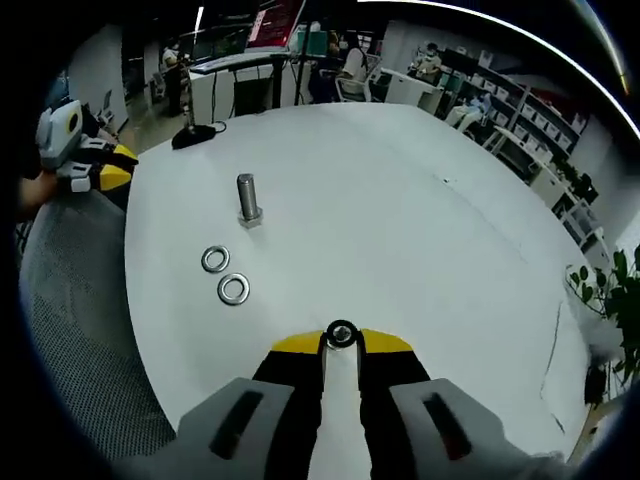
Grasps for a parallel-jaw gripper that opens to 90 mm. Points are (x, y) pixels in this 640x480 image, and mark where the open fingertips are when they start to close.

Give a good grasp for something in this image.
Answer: [[227, 200], [268, 200]]

